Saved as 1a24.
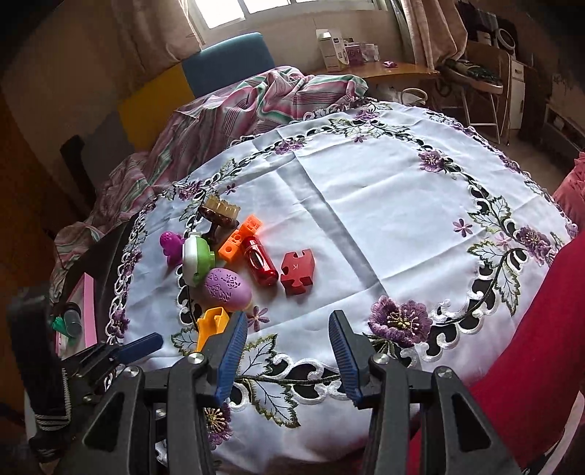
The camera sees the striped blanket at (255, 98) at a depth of 541mm.
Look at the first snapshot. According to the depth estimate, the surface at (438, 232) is 220mm from the camera.
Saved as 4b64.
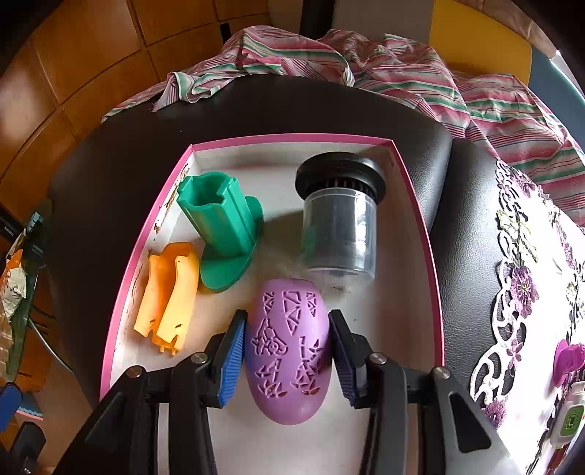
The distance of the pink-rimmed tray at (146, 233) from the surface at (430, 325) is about 193mm.
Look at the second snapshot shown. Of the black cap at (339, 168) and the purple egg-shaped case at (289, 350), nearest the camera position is the purple egg-shaped case.
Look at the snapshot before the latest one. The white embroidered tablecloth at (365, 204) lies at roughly 279mm from the camera.
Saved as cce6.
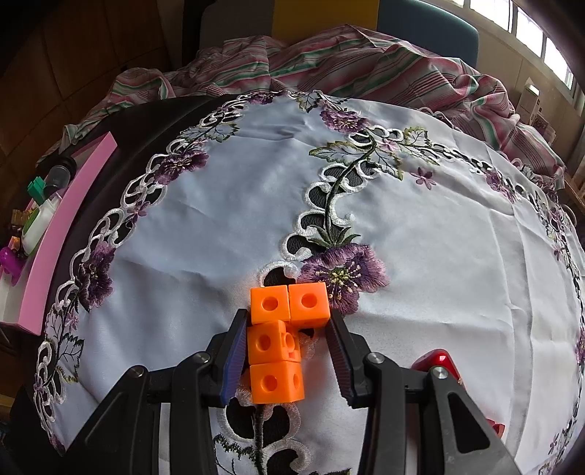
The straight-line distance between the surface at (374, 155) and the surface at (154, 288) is 232mm.
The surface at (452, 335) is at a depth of 113mm.
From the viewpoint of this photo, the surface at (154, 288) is 131mm away.
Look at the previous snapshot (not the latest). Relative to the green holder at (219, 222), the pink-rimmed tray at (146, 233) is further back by 26mm.
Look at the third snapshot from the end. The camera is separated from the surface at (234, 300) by 224mm.
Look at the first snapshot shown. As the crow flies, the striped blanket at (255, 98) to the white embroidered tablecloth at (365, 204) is 515mm.
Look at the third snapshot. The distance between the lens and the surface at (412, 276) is 137mm.
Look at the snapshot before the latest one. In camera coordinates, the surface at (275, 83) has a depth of 323mm.
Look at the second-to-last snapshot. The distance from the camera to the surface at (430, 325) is 97mm.
